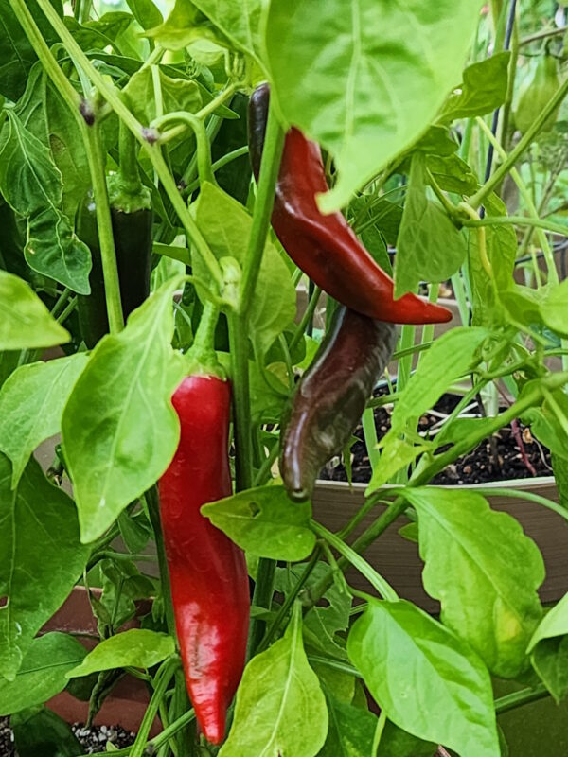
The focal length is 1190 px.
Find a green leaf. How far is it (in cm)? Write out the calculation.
Position in the image: (124, 415)
Edges: (88, 540), (168, 281)
Apparent size = √((168 - 88)² + (540 - 281)²) = 271 px
True size ≈ 7.7 cm
Distance = focal length × true size / apparent size = 1190 × 7.7 / 271 = 33.8 cm
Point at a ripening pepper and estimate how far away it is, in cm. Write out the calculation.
Position in the image: (204, 553)
Edges: (196, 377), (216, 743)
Apparent size = √((216 - 196)² + (743 - 377)²) = 367 px
True size ≈ 13.2 cm
Distance = focal length × true size / apparent size = 1190 × 13.2 / 367 = 42.8 cm
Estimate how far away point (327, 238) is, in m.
0.426
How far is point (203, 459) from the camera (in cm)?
41.3
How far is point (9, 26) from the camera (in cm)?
46.1
